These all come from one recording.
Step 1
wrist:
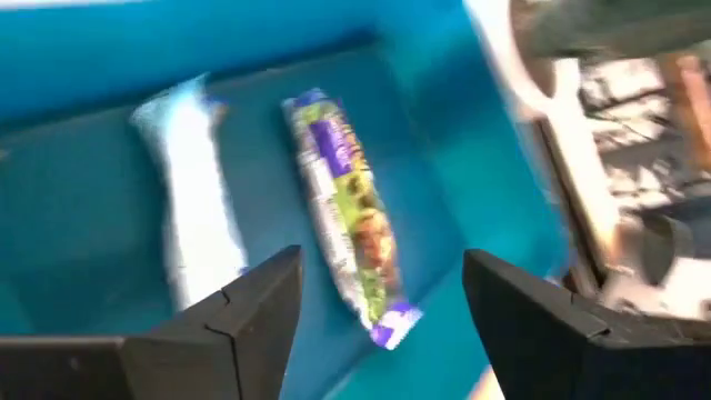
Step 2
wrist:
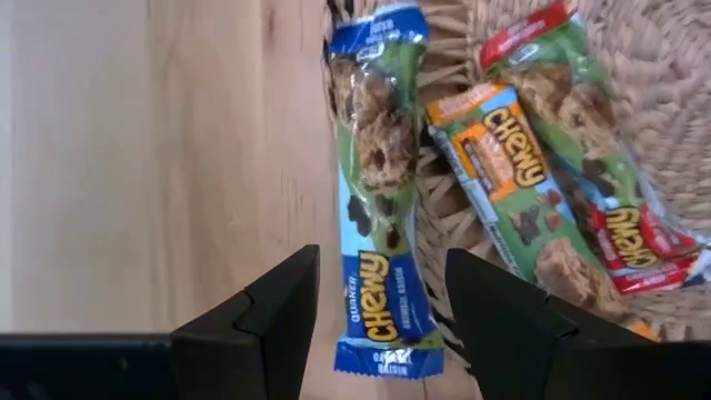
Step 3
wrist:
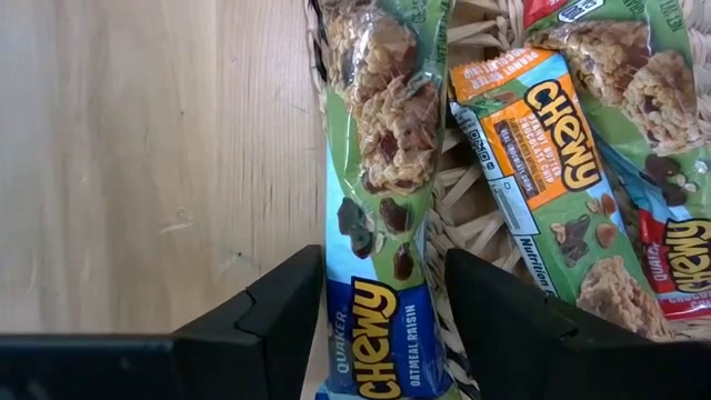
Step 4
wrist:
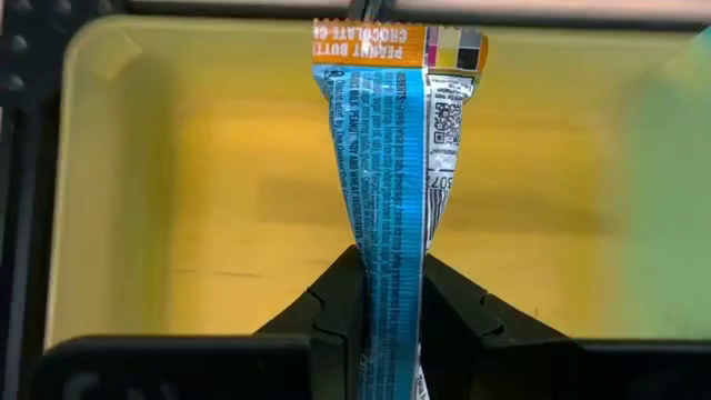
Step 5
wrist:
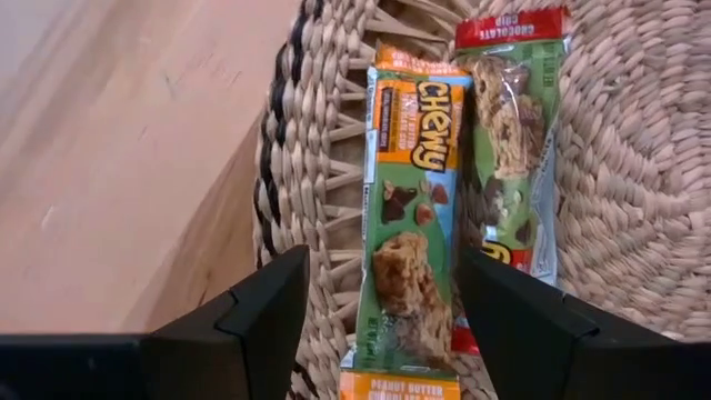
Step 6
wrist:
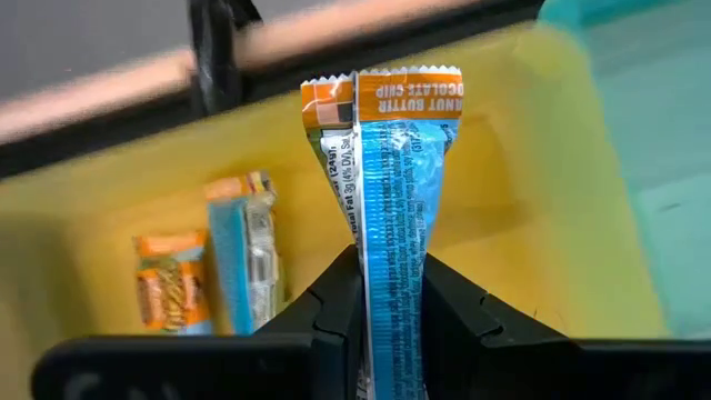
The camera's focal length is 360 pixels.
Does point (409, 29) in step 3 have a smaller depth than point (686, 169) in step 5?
Yes.
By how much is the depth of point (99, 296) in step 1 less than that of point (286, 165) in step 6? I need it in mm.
48mm.
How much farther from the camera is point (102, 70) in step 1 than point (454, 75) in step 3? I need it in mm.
25mm.
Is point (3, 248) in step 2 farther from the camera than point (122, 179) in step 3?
Yes.
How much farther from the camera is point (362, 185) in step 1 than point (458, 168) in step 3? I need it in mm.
91mm.
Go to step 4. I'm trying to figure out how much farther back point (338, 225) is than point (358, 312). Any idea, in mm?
126mm.
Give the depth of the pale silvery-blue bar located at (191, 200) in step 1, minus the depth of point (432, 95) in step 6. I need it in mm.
56mm.
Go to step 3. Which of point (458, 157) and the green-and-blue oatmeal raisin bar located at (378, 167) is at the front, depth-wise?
The green-and-blue oatmeal raisin bar located at (378, 167).
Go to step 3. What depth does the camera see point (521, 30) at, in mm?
114mm.
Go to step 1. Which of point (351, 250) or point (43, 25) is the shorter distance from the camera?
Point (43, 25).
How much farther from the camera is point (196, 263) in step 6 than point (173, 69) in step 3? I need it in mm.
83mm.
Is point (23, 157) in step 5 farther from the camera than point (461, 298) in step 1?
No.
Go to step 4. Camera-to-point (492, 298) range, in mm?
73mm.
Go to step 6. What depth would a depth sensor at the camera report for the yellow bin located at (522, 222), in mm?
189mm.
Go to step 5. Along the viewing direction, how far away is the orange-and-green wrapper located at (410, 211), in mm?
128mm.
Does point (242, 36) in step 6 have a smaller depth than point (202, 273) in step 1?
No.
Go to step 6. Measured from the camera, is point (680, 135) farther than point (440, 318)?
Yes.
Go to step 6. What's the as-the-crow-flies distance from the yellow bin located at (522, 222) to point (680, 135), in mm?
93mm.
